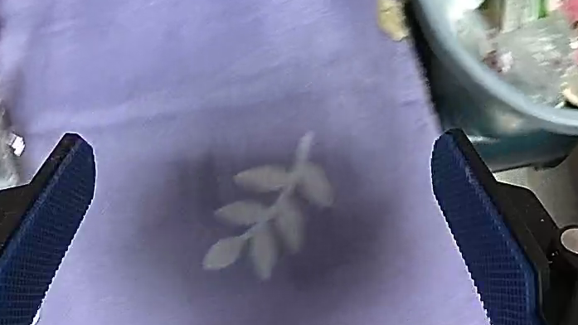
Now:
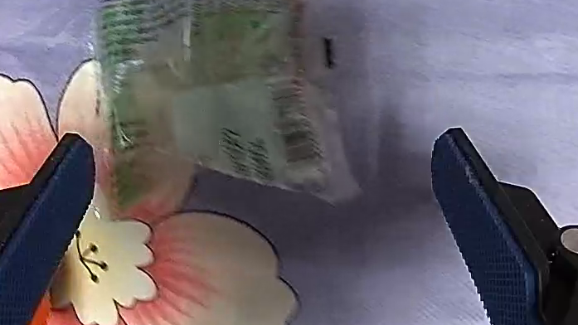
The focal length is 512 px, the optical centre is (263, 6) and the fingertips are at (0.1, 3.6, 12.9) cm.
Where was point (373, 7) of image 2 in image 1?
[50, 95]
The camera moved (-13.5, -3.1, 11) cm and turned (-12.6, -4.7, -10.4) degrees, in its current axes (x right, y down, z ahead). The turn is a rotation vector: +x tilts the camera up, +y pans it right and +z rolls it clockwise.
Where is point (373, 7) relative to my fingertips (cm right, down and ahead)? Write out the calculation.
Match in image 1: (50, 95)
Lens distortion: too large to triangulate
Estimated depth: about 16.9 cm
Right of the camera = (x - centre x) * depth / focal length = (373 - 263) * 16.9 / 512 = 3.6 cm
Down from the camera = (y - centre y) * depth / focal length = (7 - 6) * 16.9 / 512 = 0.0 cm
From the fingertips = (right, down, depth) - fingertips = (3.6, 0.0, 16.9) - (0.1, 3.6, 12.9) = (3.5, -3.6, 4.0) cm
Between the fingers? no
